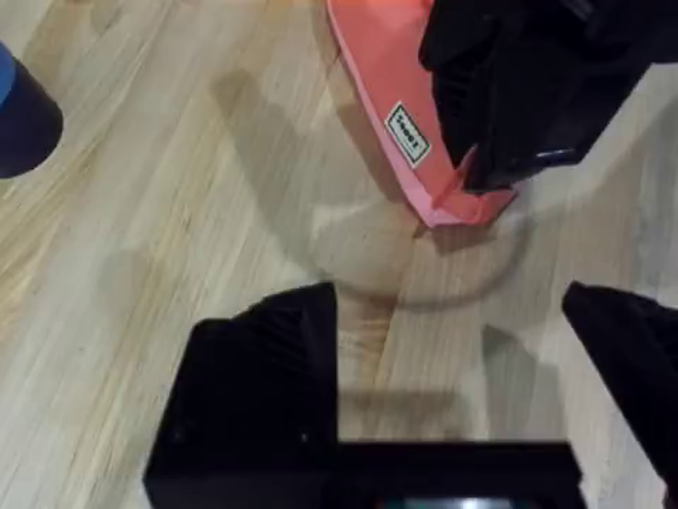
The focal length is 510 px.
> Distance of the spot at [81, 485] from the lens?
Around 11.4 inches
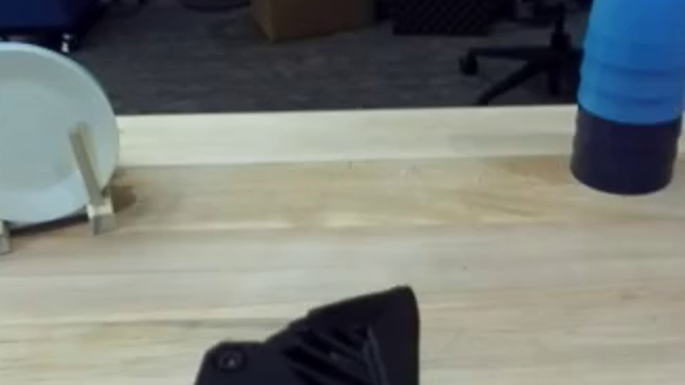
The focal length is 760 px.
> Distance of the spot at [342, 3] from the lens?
Around 129.1 inches
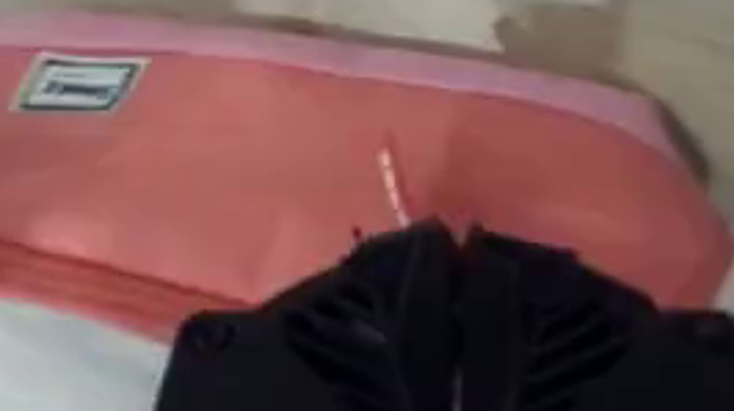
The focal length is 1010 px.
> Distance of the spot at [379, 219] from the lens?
Around 9.3 inches
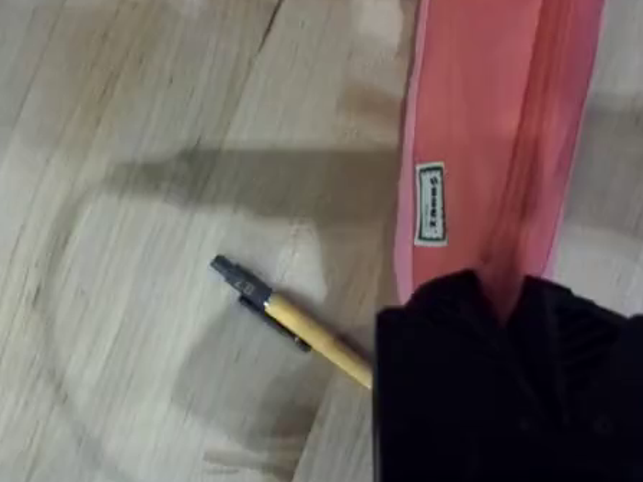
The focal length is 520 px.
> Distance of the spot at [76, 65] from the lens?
Around 10.2 inches
